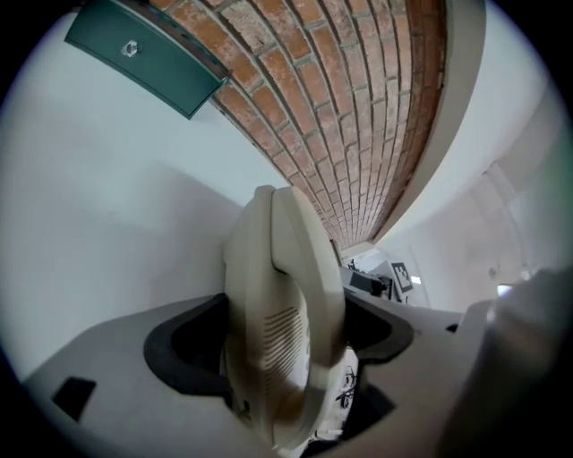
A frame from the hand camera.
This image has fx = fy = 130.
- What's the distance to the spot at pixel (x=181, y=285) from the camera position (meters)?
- Roughly 0.078 meters.
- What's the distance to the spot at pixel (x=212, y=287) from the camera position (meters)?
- Roughly 0.101 meters.
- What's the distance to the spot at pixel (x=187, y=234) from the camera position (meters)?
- Roughly 0.098 meters.
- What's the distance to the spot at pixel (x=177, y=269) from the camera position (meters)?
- Roughly 0.081 meters.
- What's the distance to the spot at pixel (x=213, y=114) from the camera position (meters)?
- Roughly 0.201 meters.
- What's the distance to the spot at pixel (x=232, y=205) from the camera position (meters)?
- Roughly 0.171 meters.
